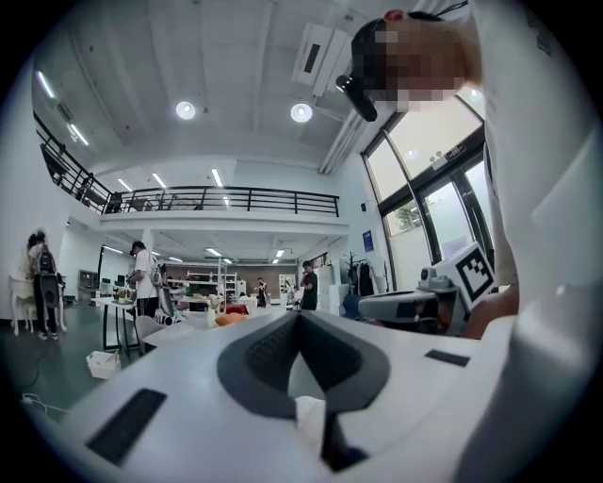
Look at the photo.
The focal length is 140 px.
(1) What's the distance to the spot at (229, 316) from the camera position?
Solution: 1.11 meters
(2) How far off is the spot at (347, 130) from whoever took this picture?
Solution: 3.06 meters
(3) Along the viewing direction, how far away is the spot at (395, 148)?
Solution: 2.43 meters
(4) Which is closer to the camera if you compare the spot at (241, 213) and the spot at (399, 213)?
Solution: the spot at (399, 213)
(5) What's the range from the camera to the spot at (420, 224)?
Solution: 2.13 meters
